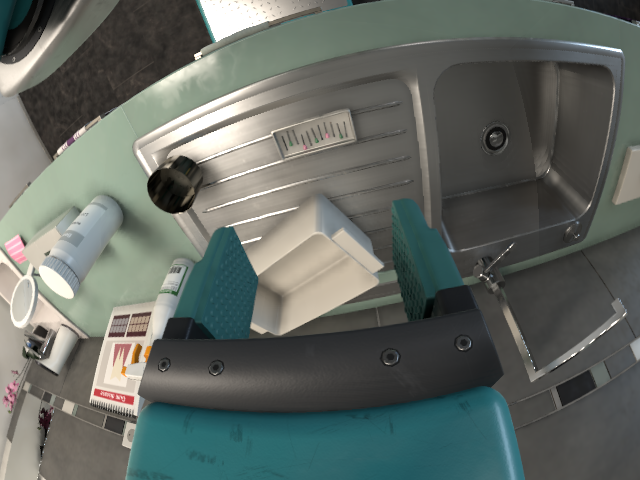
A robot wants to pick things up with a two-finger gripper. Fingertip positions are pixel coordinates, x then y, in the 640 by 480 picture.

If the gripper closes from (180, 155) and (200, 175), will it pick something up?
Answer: No

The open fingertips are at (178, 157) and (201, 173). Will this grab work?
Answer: No

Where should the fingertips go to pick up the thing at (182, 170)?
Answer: [[165, 151], [207, 185]]

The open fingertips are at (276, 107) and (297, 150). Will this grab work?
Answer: No

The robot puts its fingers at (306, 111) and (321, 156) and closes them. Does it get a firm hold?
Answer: Yes

